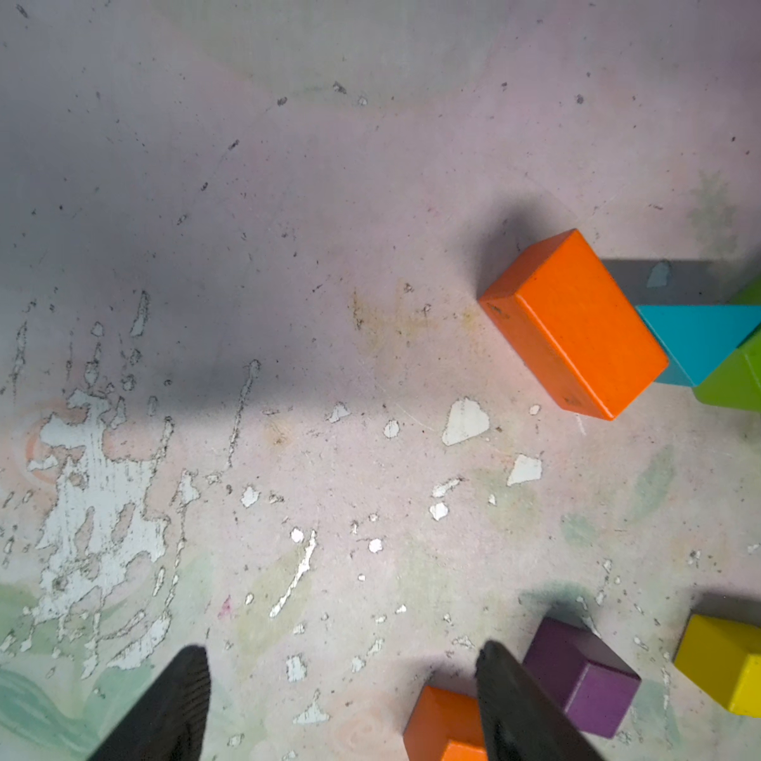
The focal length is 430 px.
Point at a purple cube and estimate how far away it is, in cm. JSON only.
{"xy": [572, 664], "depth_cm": 17.6}
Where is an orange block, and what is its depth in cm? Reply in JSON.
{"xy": [572, 326], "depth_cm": 14.5}
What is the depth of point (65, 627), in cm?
17.0
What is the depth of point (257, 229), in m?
0.16
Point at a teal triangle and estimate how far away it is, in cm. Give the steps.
Position in the image: (699, 334)
Endpoints: (704, 306), (705, 377)
Apparent size = √((705 - 704)² + (377 - 306)²) = 71 px
Physical size ≈ 2.4 cm
Distance from the camera = focal length × physical size / apparent size = 430 × 2.4 / 71 = 14.5 cm
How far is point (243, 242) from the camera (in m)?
0.16
